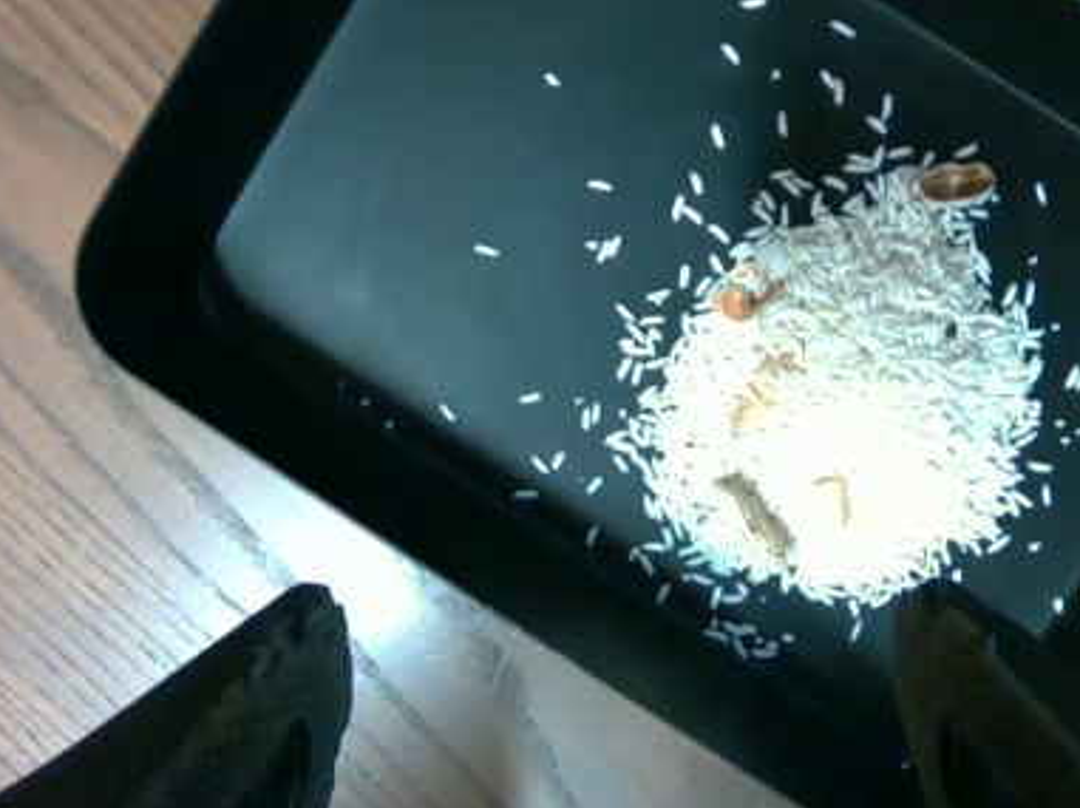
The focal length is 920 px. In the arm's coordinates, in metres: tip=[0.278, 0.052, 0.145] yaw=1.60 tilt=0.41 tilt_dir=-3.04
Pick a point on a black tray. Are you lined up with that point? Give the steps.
Black tray: at (287, 293)
Where the gripper would land: (627, 404)
Gap right in the image ≈ -0.094 m
Gap up in the image ≈ 0.029 m
Image right, in the arm's axes = (cos(yaw), sin(yaw)) = (cos(1.60), sin(1.60)) = (-0.029, 1.000)
Image up, in the arm's axes = (-sin(yaw), cos(yaw)) = (-1.000, -0.029)
Move = gap right × image right + gap up × image up = -0.094 × (-0.029, 1.000) + 0.029 × (-1.000, -0.029) = (-0.026, -0.095) m
Target = tip + move = (0.278, 0.052) + (-0.026, -0.095) = (0.252, -0.043) m
Length of the move = √((-0.026)² + (-0.095)²) = 0.098 m
Lined up (within 0.02 m)? 0.098 ≥ 0.02, so no
